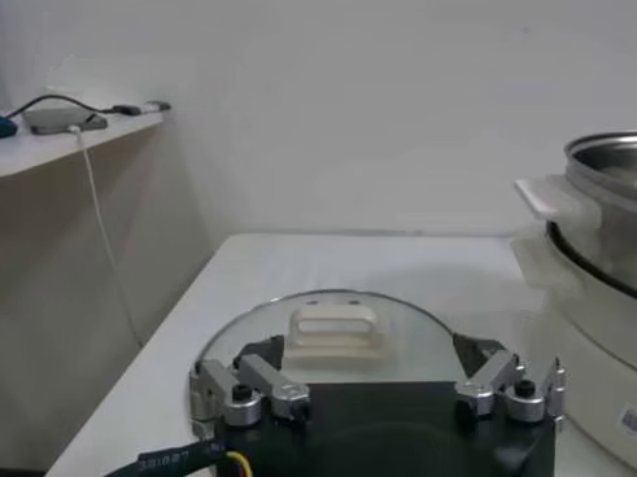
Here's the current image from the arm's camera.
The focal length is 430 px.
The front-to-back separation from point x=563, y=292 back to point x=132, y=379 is 0.115 m.
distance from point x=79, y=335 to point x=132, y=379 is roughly 0.574 m
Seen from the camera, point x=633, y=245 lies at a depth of 0.268 m.
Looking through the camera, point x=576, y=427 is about 0.345 m away.
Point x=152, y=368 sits 0.447 m from the camera.
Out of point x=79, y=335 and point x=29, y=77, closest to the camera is point x=29, y=77.
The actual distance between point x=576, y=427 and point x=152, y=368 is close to 0.403 m.
